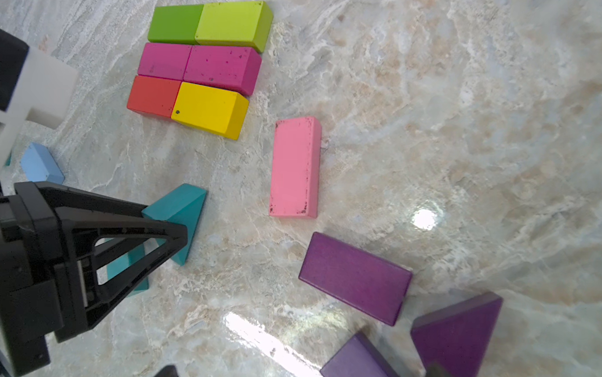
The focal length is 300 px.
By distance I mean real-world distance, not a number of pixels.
distance from point (221, 199) to point (598, 353) is roughly 22.8 cm
In the real scene, point (97, 345) and point (561, 184) are separated by 35.3 cm, point to point.
For point (310, 94) versus point (589, 48), the deeper object is point (310, 94).
The Euclidean distance from point (589, 48) to point (452, 74) measures 6.2 cm.
The z-distance from the camera to point (561, 184) is 14.2 cm.
The z-distance from the camera to point (97, 345) is 25.6 cm.
Point (598, 353) sits 12.4 cm from the camera.
Between point (452, 74) and point (221, 199), the object deeper in the scene is point (221, 199).
